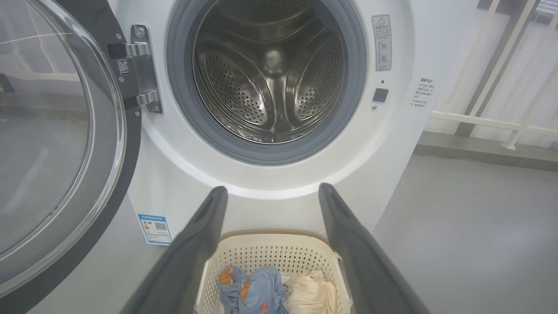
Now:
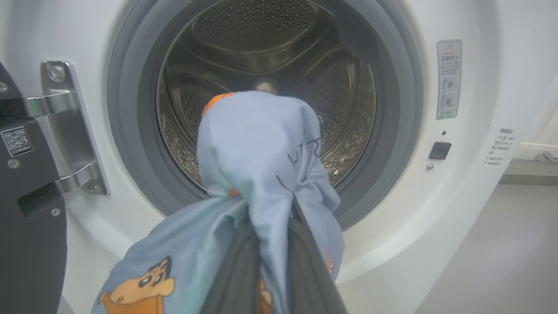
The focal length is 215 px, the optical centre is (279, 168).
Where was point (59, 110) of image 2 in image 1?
[140, 54]
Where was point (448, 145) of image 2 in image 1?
[386, 90]
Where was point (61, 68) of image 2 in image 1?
[142, 29]
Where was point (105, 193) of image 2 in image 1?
[161, 112]
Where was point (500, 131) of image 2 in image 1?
[421, 80]
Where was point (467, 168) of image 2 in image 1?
[399, 108]
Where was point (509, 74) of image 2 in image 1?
[423, 38]
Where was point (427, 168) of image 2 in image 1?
[372, 108]
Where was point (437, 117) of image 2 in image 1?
[376, 69]
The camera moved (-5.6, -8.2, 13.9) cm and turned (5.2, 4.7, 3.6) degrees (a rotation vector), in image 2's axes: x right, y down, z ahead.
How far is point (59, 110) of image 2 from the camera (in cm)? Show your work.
In image 1: (140, 54)
Lens distortion: too large to triangulate
Depth ≈ 18.0 cm
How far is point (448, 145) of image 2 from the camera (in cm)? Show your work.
In image 1: (386, 90)
Lens distortion: small
Corrected for the turn = (386, 90) rotated by (-5.2, -4.7, -3.6) degrees = (358, 108)
Shift in x = 358 - 448 = -90 px
Pixels from centre = 358 - 279 = 79 px
Depth = (focal length · move right - pixels from centre · move ahead) / shift = (215 · (-5.6) - 79 · 13.9) / (-90) = (-1204 - 1098.1) / (-90) = -2302.1 / (-90) = 25.6 cm
